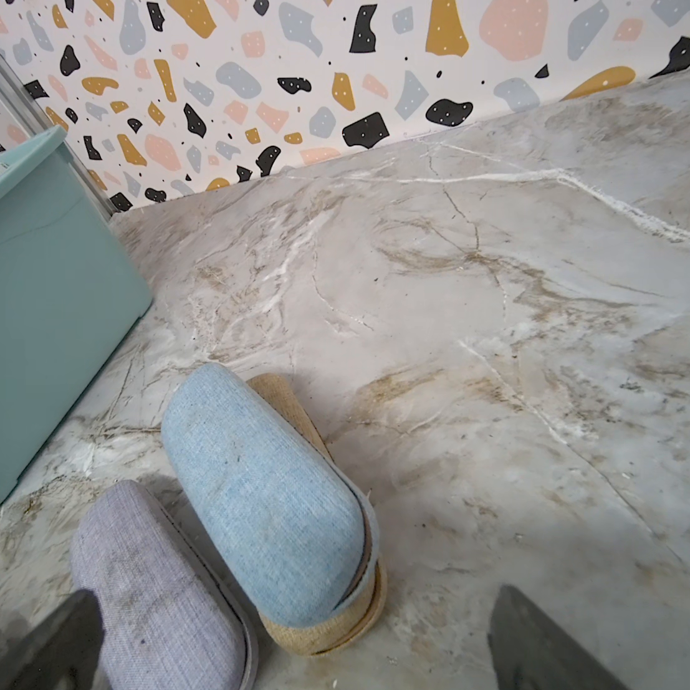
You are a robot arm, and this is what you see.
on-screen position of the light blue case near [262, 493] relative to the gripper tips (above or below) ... Above
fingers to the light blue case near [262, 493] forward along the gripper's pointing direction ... 3.1 inches
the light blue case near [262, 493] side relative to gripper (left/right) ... Left
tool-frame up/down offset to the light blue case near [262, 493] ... Down: 1.5 inches
